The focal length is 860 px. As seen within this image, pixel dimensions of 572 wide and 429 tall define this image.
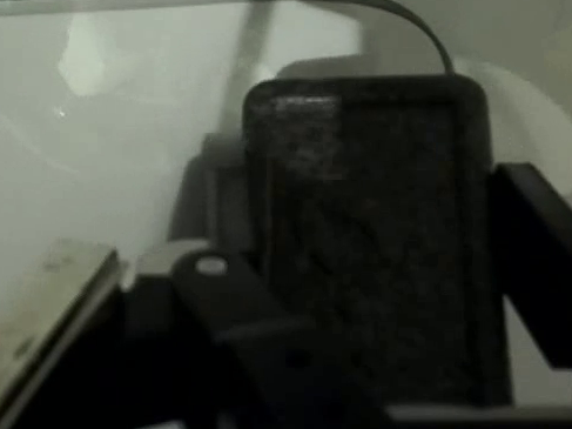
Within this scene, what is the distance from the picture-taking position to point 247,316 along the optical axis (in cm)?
11.0

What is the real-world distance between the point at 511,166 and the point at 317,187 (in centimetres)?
3.7

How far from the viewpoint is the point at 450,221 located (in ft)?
0.55

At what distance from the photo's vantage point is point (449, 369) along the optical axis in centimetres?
16.0

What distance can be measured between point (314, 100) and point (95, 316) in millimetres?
80

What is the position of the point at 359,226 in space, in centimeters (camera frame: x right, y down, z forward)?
(1.4, 0.2, 16.8)

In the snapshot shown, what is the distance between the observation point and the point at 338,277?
16.5cm

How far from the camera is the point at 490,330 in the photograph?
162mm

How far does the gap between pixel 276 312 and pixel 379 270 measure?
58 mm

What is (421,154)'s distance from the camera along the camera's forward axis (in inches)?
6.86

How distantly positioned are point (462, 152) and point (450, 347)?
0.128 feet

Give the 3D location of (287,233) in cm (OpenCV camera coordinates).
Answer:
(0.0, 0.3, 16.7)

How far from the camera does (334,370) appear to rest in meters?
0.10

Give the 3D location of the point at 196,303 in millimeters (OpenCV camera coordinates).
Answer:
(-12, 12, 114)

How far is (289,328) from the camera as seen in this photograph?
10.3 centimetres

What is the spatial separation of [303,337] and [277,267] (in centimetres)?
6.3

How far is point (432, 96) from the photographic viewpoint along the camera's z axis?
17.7 cm
